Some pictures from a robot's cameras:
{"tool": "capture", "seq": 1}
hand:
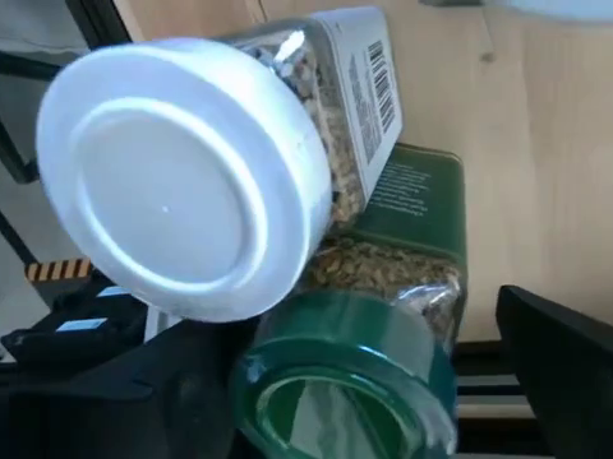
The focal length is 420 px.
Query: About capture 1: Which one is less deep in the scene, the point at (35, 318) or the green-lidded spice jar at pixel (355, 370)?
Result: green-lidded spice jar at pixel (355, 370)
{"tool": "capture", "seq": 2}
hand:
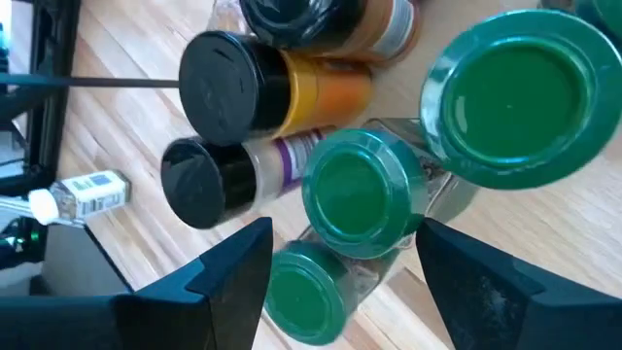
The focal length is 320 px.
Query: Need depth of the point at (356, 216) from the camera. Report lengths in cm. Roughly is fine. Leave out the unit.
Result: 10
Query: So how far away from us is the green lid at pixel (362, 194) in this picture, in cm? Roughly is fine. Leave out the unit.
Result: 10
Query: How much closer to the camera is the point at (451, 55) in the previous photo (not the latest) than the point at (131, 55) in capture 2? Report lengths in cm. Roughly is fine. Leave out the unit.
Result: 26
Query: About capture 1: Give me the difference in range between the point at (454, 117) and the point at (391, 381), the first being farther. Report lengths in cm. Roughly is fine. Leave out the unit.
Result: 8
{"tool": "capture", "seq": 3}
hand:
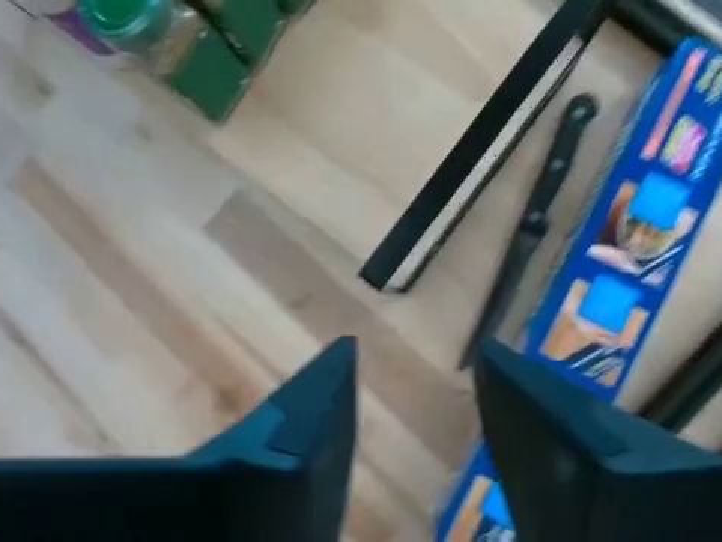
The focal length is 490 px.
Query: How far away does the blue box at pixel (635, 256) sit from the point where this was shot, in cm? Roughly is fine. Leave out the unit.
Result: 28
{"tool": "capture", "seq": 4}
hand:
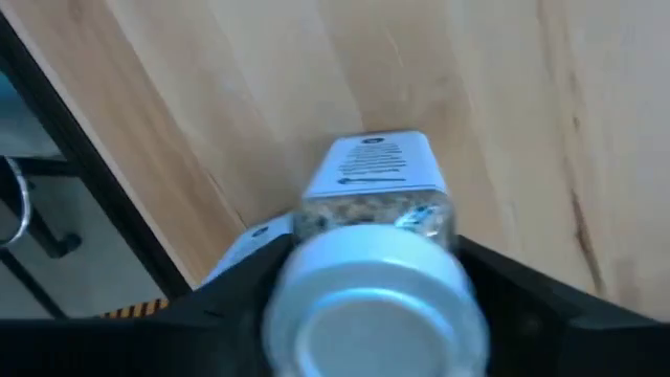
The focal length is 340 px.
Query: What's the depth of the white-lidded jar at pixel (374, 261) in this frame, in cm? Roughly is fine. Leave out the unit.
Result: 6
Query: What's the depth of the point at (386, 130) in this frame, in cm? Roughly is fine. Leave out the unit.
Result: 16
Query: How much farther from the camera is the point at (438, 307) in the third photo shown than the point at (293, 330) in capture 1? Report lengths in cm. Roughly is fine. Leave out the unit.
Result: 28
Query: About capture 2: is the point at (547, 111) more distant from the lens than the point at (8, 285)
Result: No
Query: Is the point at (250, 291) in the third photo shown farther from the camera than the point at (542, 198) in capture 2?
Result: Yes
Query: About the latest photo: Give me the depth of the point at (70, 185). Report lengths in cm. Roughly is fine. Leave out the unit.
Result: 106
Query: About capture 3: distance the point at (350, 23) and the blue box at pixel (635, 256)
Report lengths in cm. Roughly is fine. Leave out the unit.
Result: 24
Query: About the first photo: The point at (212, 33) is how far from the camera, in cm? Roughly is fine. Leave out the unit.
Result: 16
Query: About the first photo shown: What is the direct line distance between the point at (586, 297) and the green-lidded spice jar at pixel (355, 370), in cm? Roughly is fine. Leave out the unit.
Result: 14
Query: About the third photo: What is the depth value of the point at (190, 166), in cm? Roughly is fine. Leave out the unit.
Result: 39
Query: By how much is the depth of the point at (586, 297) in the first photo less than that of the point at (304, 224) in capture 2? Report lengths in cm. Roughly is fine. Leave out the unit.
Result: 15
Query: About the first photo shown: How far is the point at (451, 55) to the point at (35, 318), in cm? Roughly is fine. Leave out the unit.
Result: 184
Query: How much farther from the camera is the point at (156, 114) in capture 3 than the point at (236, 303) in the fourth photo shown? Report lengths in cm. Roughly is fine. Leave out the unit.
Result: 33
